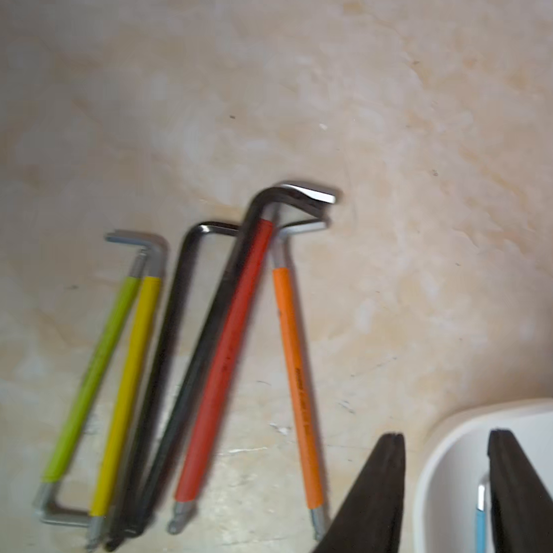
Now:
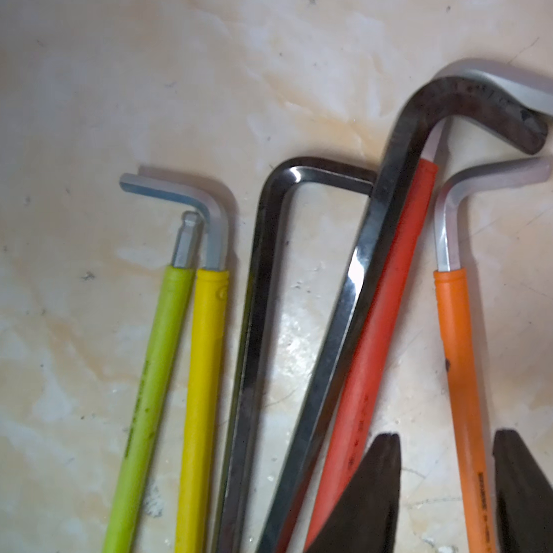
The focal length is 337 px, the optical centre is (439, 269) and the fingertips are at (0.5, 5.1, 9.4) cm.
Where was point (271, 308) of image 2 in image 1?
[183, 296]
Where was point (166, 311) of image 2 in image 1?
[120, 301]
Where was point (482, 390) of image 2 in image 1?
[300, 328]
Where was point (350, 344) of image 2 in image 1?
[224, 303]
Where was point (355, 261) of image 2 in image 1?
[228, 264]
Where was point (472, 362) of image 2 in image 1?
[294, 314]
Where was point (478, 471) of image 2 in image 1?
[297, 367]
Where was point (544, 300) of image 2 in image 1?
[331, 282]
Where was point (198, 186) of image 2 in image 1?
[148, 239]
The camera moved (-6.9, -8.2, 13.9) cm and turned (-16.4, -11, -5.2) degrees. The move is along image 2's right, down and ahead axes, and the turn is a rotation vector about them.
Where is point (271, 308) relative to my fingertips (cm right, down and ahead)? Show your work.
Same point in image 1: (183, 296)
Lens distortion: small
Without the rotation = (183, 296) rotated by (16.4, 11, 5.2) degrees = (271, 182)
Shift in y = 182 - 308 = -126 px
Pixels from centre = 182 - 269 = -87 px
Depth = (focal length * move down - pixels from centre * move ahead) / shift = (337 * (-8.2) - (-87) * 13.9) / (-126) = (-2763.4 - (-1209.3)) / (-126) = -1554.1 / (-126) = 12.3 cm
Right of the camera = (x - centre x) * depth / focal length = (271 - 439) * 12.3 / 337 = -6.1 cm
Down from the camera = (y - centre y) * depth / focal length = (308 - 269) * 12.3 / 337 = 1.4 cm
Offset = (right, down, depth) - fingertips = (-6.1, 1.4, 12.3) - (0.5, 5.1, 9.4) = (-6.6, -3.7, 2.9) cm
Would the fingertips close on that exact spot? no
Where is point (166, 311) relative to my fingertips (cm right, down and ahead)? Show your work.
Same point in image 1: (120, 301)
Lens distortion: small
Without the rotation = (120, 301) rotated by (16.4, 11, 5.2) degrees = (222, 183)
Shift in y = 183 - 311 = -128 px
Pixels from centre = 183 - 269 = -86 px
Depth = (focal length * move down - pixels from centre * move ahead) / shift = (337 * (-8.2) - (-86) * 13.9) / (-128) = (-2763.4 - (-1195.4)) / (-128) = -1568 / (-128) = 12.2 cm
Right of the camera = (x - centre x) * depth / focal length = (166 - 439) * 12.2 / 337 = -9.9 cm
Down from the camera = (y - centre y) * depth / focal length = (311 - 269) * 12.2 / 337 = 1.5 cm
Offset = (right, down, depth) - fingertips = (-9.9, 1.5, 12.2) - (0.5, 5.1, 9.4) = (-10.4, -3.6, 2.8) cm
Would the fingertips close on that exact spot? no
